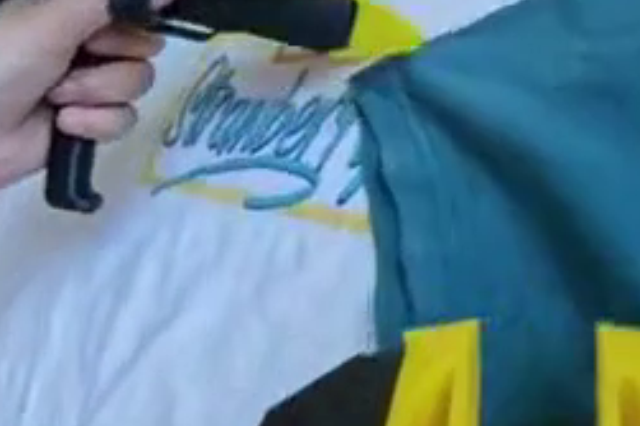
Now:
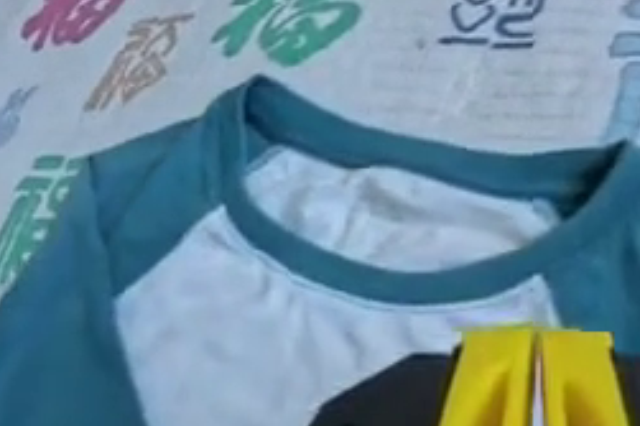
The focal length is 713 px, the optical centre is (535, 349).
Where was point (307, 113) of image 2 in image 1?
out of view
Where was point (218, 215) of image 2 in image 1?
out of view
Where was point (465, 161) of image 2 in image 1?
out of view
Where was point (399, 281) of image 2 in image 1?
out of view
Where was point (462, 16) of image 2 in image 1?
out of view
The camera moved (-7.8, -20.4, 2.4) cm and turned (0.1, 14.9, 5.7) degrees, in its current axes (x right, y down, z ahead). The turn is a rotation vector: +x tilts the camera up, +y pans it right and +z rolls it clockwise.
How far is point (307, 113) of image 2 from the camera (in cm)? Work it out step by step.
Same point in image 1: out of view, so can't triangulate
Estimated depth ≈ 31.0 cm
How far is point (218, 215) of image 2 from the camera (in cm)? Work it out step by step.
Same point in image 1: out of view, so can't triangulate
Estimated depth ≈ 30.0 cm
